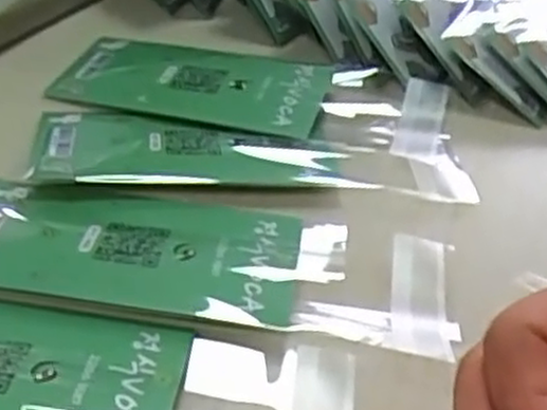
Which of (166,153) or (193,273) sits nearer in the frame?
(193,273)

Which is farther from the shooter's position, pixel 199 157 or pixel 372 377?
pixel 199 157

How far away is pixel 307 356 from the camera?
10.93 inches

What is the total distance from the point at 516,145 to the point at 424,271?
0.376 feet

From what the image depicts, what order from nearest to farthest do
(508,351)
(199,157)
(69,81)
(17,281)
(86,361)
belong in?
1. (508,351)
2. (86,361)
3. (17,281)
4. (199,157)
5. (69,81)

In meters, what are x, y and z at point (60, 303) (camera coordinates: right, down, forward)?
(-0.074, 0.035, 0.281)

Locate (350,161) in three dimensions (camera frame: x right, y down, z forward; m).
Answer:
(0.034, -0.019, 0.355)

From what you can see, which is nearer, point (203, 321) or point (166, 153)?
point (203, 321)

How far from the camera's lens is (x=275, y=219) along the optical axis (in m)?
0.32

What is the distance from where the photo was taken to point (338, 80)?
0.40 m

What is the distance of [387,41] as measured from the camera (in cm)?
41.5

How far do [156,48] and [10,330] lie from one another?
0.20 meters

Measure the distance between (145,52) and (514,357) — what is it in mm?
287

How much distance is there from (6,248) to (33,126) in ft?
0.30

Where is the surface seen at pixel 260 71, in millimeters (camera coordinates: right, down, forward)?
(-6, -66, 399)

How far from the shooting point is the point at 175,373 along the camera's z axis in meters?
0.26

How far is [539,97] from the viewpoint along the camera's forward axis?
41.5 centimetres

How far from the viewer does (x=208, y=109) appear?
1.233 ft

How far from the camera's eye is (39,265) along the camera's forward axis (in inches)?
11.38

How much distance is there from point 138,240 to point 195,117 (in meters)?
0.09

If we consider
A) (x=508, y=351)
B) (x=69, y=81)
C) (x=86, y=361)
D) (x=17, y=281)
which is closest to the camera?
(x=508, y=351)

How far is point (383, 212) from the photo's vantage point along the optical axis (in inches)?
13.41

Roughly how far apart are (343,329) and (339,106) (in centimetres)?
13.1
